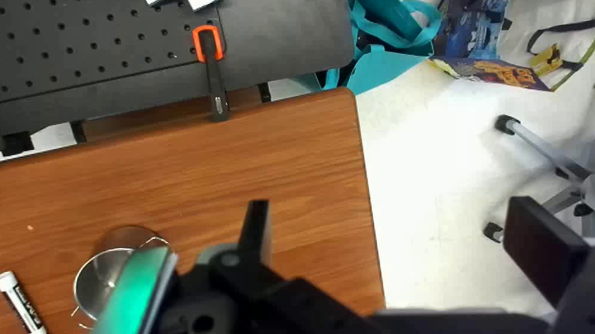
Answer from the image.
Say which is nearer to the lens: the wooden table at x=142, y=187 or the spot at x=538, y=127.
the wooden table at x=142, y=187
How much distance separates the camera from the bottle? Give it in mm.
bottle not found
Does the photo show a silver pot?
yes
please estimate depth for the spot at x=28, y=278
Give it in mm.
~528 millimeters
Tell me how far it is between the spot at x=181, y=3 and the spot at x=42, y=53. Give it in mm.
~159 millimeters
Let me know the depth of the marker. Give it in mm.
~521 millimeters
